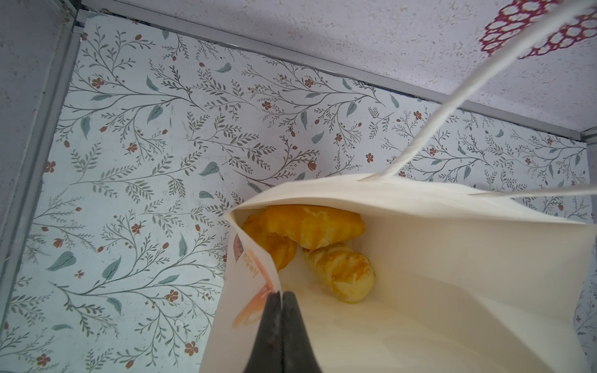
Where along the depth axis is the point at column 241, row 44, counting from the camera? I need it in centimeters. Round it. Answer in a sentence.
Relative to the camera, the point at column 241, row 44 sits at a depth of 38 centimeters.

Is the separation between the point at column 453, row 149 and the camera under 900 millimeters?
yes

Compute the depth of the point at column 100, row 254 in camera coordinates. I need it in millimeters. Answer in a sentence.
The z-distance from the camera to the point at column 100, row 254 is 297 millimeters.

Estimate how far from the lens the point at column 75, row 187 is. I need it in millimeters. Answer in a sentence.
Measured from the camera, the point at column 75, row 187 is 300 millimeters away.

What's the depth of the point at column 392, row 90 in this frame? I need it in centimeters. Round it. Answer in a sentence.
From the viewpoint of this photo, the point at column 392, row 90 is 43 centimeters away.

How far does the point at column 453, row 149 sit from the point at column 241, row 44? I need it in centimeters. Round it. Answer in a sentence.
In the real scene, the point at column 241, row 44 and the point at column 453, row 149 are separated by 47 centimeters, point to point.

